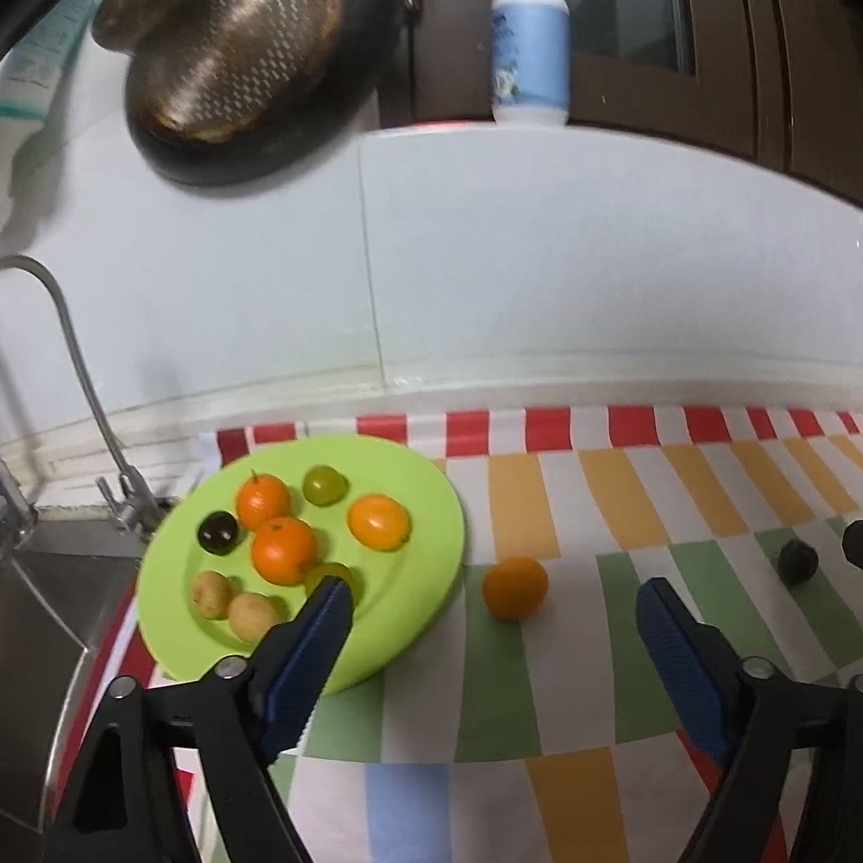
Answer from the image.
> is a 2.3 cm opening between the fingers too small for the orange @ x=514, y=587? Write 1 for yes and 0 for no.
1
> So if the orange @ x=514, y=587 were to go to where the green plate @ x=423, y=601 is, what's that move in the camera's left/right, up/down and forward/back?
left by 4.4 cm, down by 0.7 cm and back by 0.1 cm
